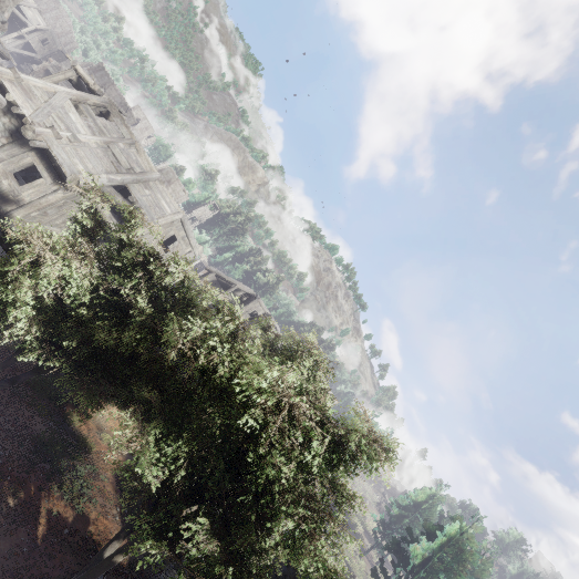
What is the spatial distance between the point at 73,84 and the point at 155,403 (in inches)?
785

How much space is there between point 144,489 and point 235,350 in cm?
353

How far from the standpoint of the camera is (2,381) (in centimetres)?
1086

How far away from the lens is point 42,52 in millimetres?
46584

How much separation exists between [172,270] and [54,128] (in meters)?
10.3

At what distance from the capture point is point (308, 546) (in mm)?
6467

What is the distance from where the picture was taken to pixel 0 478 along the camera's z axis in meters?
10.1

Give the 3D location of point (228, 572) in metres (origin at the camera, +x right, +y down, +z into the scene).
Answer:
(-1.04, 4.94, 6.56)

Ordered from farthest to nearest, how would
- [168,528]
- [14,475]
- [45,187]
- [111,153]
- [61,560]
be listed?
[111,153] → [45,187] → [14,475] → [61,560] → [168,528]

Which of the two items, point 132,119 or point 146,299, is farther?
point 132,119

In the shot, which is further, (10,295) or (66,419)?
(66,419)

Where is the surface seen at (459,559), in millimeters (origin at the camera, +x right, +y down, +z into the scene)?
(10829, 16983, 22669)

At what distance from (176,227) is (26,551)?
597 inches

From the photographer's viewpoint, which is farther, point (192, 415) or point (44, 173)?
point (44, 173)

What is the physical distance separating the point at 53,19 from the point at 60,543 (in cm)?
9627

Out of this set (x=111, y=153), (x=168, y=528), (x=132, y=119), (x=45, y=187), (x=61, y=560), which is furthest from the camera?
(x=132, y=119)

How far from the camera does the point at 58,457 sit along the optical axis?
12708mm

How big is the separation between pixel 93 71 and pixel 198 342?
173 ft

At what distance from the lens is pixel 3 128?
14357mm

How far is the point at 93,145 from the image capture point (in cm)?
1671

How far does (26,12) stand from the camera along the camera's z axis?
1700 inches

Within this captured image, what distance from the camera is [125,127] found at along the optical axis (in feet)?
64.2

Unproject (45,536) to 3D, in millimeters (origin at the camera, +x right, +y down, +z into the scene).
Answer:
(-6360, 6435, 10080)
